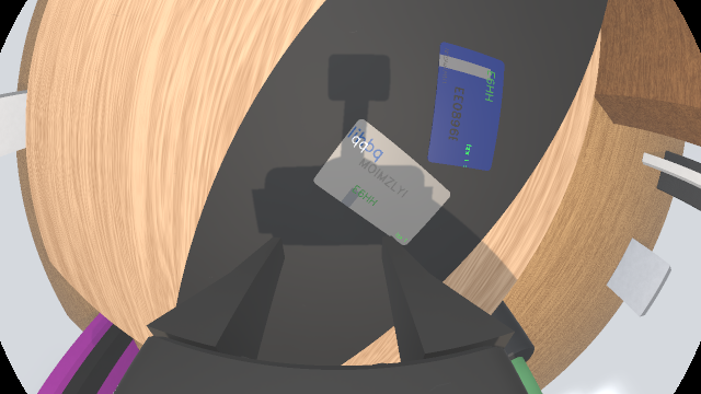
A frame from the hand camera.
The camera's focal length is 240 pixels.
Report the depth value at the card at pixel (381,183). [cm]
16.0 centimeters.
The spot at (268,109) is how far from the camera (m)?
0.143 meters.
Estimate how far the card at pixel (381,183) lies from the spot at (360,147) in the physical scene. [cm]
2.9 centimeters.
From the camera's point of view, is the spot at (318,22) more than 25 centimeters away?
No.
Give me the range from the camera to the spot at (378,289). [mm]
192 millimeters.
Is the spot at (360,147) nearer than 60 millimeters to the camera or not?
No.
